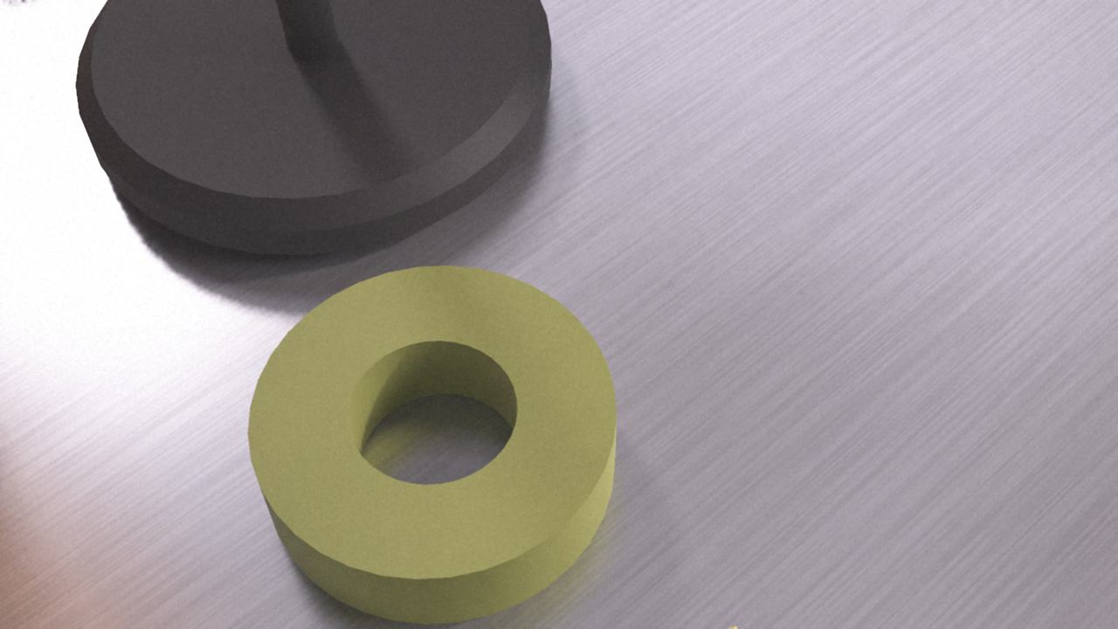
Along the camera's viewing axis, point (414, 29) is 326 millimeters out.
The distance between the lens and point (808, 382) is 288 millimeters.
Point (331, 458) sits 257 millimeters from the camera.
